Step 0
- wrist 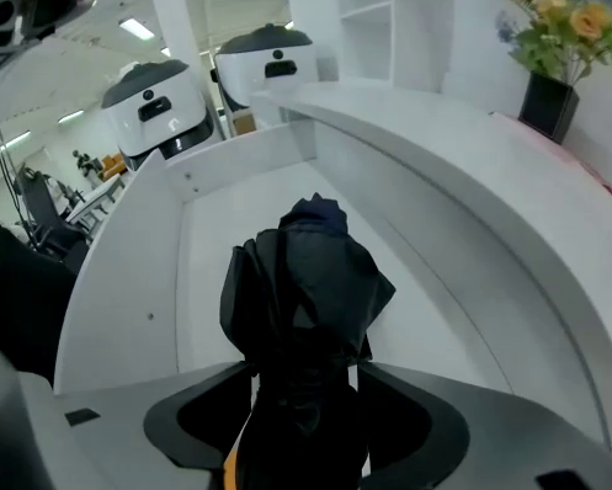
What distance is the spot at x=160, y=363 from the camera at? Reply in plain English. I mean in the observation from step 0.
The distance between the lens and the spot at x=160, y=363 is 13.0 centimetres.
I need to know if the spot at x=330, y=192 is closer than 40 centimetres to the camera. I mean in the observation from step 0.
yep
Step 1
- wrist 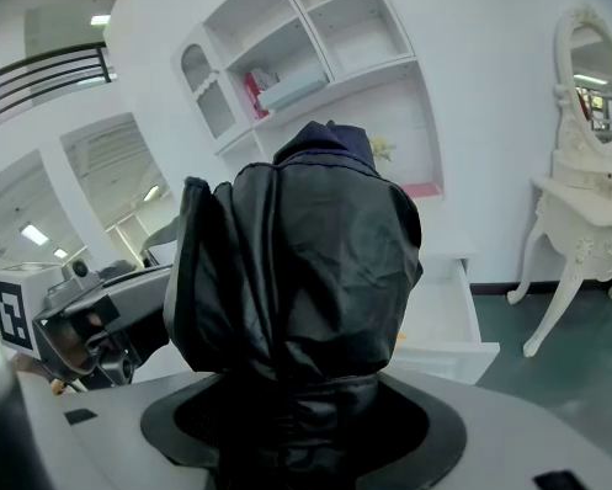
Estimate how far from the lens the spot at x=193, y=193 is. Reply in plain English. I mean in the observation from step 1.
The distance between the lens and the spot at x=193, y=193 is 7.3 centimetres.
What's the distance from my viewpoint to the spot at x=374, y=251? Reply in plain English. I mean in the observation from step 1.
The spot at x=374, y=251 has a depth from the camera of 7.7 centimetres.
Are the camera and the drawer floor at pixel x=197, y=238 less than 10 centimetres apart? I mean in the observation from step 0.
nope
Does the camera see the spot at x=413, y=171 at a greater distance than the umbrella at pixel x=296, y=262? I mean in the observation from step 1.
yep
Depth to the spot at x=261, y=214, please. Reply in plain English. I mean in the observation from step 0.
As far as I can tell, the spot at x=261, y=214 is 27.5 centimetres from the camera.
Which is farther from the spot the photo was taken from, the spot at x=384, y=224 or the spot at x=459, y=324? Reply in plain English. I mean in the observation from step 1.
Of the two, the spot at x=384, y=224 and the spot at x=459, y=324, the farther is the spot at x=459, y=324.
